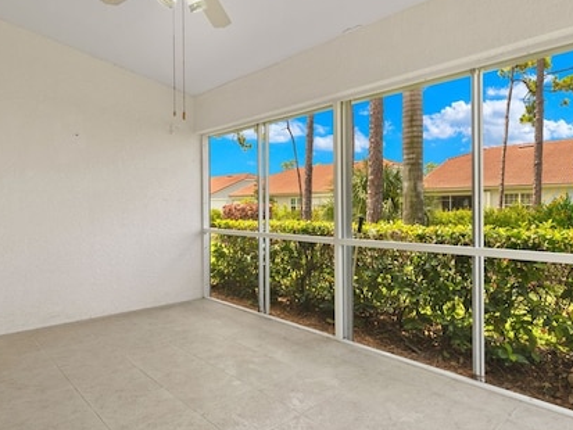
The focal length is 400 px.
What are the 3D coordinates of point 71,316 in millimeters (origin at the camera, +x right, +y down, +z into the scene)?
(-2227, 1054, 4221)

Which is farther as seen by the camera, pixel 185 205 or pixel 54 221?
pixel 185 205

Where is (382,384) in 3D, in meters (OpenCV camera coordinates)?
(0.64, 1.13, 2.70)

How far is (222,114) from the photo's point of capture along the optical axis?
4619 mm

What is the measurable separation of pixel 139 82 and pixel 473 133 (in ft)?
12.0

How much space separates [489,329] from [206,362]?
6.82ft

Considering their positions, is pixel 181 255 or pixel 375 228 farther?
pixel 181 255

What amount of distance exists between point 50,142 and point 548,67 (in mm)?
4303

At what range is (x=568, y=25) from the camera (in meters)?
2.13

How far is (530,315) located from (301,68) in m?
2.67

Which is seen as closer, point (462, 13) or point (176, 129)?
point (462, 13)

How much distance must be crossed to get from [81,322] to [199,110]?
2.77 meters

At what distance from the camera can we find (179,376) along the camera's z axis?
288 centimetres

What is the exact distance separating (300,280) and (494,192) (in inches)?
85.8

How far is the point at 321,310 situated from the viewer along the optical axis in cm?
406

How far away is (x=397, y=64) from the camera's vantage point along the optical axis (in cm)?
290

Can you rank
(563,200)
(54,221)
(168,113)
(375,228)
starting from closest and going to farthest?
(563,200)
(375,228)
(54,221)
(168,113)

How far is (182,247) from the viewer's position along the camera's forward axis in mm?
5053

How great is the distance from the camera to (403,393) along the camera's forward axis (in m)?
2.58

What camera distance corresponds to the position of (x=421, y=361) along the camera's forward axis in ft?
10.3

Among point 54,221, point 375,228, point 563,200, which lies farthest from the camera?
point 54,221

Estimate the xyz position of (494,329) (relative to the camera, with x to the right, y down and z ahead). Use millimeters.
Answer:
(1435, 786, 2764)

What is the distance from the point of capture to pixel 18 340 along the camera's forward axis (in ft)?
12.1
